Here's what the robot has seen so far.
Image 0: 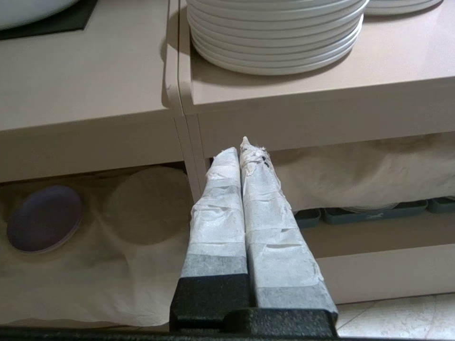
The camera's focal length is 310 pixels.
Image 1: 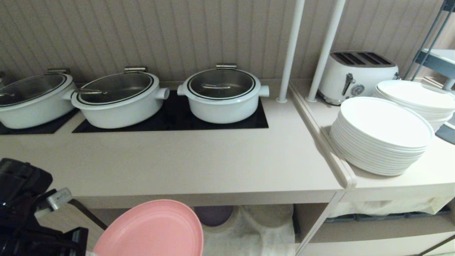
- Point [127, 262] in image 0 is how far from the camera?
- Approximately 0.703 m.
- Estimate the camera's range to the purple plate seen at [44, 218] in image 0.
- 0.765 m or so.
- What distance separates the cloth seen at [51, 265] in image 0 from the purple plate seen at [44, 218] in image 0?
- Estimated: 0.136 m.
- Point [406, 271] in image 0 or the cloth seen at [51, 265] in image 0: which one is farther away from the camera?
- Looks like point [406, 271] in image 0.
